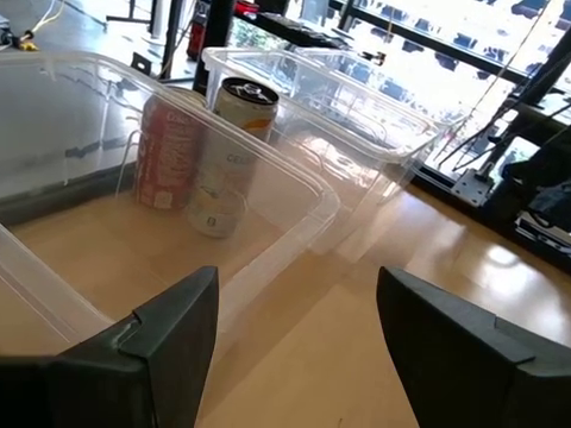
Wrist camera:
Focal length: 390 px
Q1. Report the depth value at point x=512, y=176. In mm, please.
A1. 641

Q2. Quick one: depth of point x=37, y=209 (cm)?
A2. 34.2

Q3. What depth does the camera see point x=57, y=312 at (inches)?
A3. 4.9

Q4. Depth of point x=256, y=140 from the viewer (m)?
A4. 0.289

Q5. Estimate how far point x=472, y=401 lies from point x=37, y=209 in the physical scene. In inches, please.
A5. 15.1

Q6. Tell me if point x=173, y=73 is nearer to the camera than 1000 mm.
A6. No

